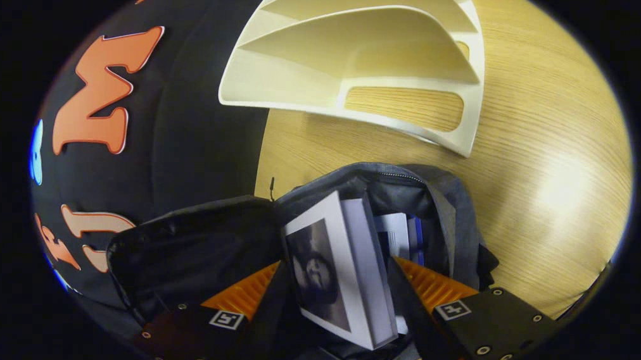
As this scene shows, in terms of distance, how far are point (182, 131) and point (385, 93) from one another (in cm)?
51.5

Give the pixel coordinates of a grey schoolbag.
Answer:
(427, 202)

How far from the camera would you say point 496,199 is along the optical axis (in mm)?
143

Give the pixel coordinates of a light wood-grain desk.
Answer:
(541, 158)

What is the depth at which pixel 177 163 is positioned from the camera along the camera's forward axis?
476mm

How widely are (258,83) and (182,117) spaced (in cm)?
37.4

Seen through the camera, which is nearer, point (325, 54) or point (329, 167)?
point (325, 54)

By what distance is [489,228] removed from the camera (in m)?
0.15

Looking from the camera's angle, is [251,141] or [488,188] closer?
[488,188]

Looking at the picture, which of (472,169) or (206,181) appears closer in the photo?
(472,169)

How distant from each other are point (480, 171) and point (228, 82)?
299mm

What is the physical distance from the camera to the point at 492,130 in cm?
14.2

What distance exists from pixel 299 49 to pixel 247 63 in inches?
2.62

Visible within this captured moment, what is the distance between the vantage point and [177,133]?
443 mm

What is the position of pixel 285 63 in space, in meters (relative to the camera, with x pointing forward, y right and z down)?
(0.225, -0.048, -0.174)

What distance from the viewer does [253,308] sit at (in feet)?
0.25

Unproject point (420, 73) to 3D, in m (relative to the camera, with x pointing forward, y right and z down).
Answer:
(0.182, 0.113, -0.140)

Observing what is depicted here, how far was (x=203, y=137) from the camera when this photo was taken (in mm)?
501

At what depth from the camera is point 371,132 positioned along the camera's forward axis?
0.27m
